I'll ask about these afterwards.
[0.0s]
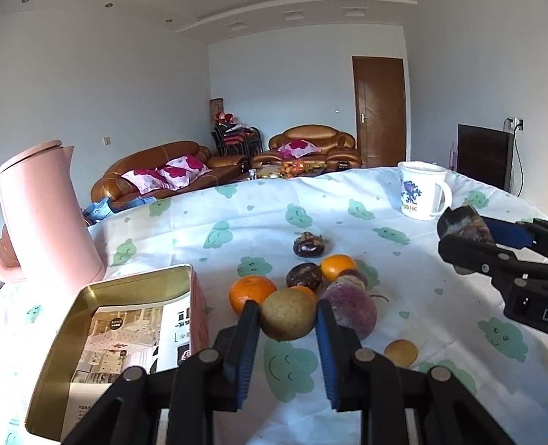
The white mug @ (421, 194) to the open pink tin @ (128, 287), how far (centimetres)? 47.3
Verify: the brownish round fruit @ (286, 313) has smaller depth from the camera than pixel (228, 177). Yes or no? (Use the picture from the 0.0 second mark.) Yes
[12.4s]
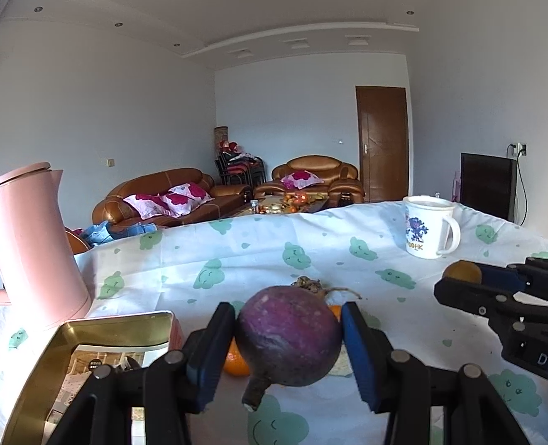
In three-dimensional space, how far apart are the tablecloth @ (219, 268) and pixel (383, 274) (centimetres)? 25.3
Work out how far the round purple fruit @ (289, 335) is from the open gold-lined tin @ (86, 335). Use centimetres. 25.7
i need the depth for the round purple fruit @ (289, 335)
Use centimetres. 9.3
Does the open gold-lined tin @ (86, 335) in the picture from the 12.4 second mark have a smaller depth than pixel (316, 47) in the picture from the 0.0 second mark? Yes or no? Yes
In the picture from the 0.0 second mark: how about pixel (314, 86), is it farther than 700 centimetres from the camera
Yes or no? No
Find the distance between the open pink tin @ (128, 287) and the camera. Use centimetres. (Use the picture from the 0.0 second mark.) 25.1
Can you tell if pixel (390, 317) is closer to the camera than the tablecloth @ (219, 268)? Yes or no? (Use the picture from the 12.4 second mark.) Yes
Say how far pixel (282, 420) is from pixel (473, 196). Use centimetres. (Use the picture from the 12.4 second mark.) 203.8
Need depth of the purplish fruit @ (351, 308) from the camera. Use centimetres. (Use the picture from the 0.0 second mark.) 17.8
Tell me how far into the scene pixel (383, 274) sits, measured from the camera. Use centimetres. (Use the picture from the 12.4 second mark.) 34.4
